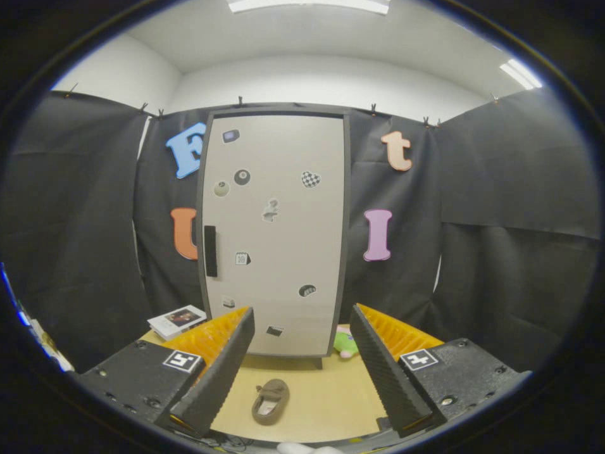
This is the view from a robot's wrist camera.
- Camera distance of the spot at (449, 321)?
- about 0.882 m
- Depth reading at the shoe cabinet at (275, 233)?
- about 0.512 m
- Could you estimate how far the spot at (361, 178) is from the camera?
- about 1.192 m
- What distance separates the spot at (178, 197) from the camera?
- about 1.059 m
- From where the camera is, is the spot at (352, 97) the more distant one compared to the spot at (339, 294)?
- yes
